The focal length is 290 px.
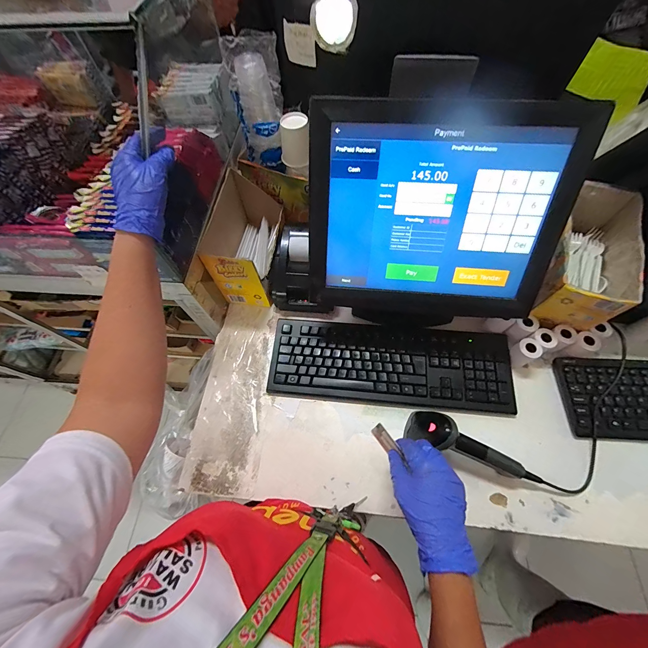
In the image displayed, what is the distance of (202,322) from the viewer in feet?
1.917

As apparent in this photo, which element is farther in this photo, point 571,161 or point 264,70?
point 264,70

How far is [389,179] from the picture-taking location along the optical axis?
409 millimetres

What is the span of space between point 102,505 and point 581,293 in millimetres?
651

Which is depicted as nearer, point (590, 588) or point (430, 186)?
point (430, 186)

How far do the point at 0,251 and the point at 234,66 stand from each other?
18.88 inches

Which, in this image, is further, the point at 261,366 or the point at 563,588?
the point at 563,588

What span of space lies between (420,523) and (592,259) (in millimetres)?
578

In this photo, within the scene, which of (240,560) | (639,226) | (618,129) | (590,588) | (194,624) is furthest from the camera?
(590,588)

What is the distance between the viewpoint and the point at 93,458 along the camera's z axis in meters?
0.246

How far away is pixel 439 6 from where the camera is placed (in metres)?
0.470

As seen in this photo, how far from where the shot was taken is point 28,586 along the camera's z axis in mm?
175

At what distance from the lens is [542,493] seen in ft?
1.553

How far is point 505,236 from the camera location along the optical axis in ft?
1.401

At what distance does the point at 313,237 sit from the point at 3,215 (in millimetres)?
514

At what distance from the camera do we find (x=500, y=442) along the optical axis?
0.510 metres

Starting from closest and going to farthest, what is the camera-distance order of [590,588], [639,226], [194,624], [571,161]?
[194,624], [571,161], [639,226], [590,588]

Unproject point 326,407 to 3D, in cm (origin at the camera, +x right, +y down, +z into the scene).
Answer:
(0.4, 15.6, 54.4)

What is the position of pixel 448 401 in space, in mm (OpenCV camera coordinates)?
(223, 140, 527)

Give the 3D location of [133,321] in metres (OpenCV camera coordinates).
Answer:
(-0.215, -0.003, 0.331)

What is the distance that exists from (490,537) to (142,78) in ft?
5.570

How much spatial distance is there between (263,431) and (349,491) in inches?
7.01

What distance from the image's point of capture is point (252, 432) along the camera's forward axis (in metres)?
0.528
